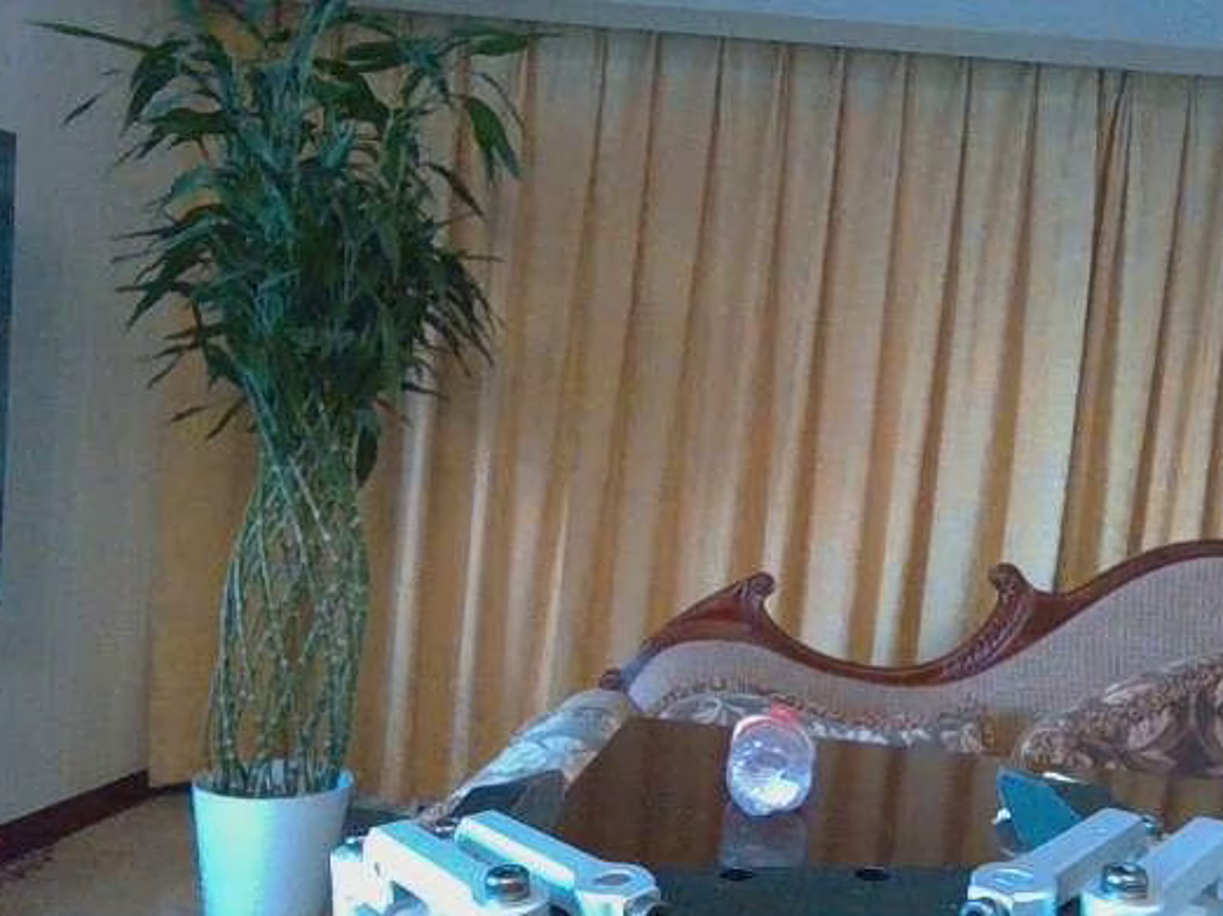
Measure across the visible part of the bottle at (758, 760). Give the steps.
Physical size ≈ 6.6 cm
Endpoints: (727, 760), (814, 760)
Apparent size = 814 − 727 = 87 px
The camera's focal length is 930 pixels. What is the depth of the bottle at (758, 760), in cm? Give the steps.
Depth = focal length × physical size / apparent size = 930 × 6.6 / 87 = 70.6 cm
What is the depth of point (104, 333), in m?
2.45
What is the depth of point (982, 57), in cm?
255.4
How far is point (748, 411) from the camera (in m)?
2.64
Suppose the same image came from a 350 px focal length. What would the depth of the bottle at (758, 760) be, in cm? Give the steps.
Depth = focal length × physical size / apparent size = 350 × 6.6 / 87 = 26.6 cm
